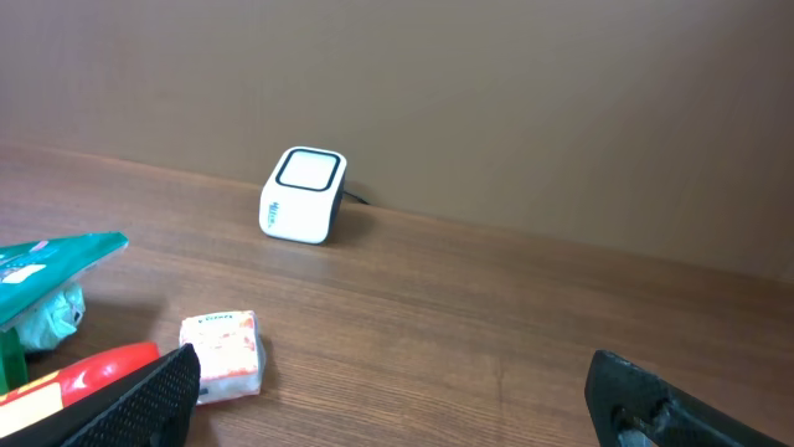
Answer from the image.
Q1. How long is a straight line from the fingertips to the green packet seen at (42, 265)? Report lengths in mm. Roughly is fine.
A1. Roughly 316 mm

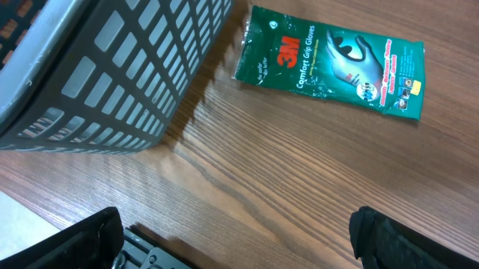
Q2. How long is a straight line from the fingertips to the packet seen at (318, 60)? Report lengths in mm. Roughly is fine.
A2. Roughly 351 mm

